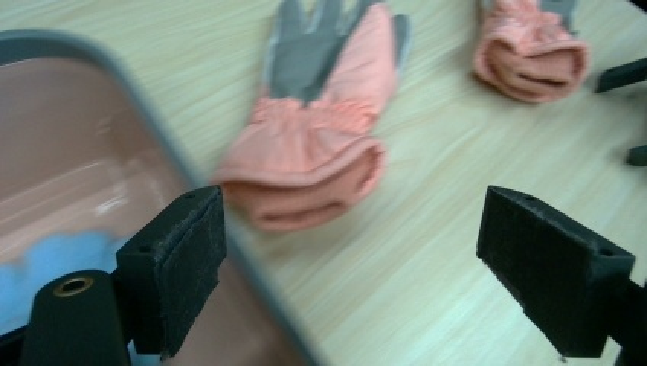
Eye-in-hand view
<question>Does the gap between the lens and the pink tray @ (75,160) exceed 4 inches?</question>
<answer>Yes.</answer>
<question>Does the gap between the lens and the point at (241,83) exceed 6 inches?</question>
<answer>Yes.</answer>
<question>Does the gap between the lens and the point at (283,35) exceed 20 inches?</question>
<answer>No.</answer>
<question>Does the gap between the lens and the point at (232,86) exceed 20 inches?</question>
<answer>No.</answer>
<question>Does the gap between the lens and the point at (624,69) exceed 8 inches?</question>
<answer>Yes.</answer>
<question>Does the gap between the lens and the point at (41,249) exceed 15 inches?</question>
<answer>No.</answer>
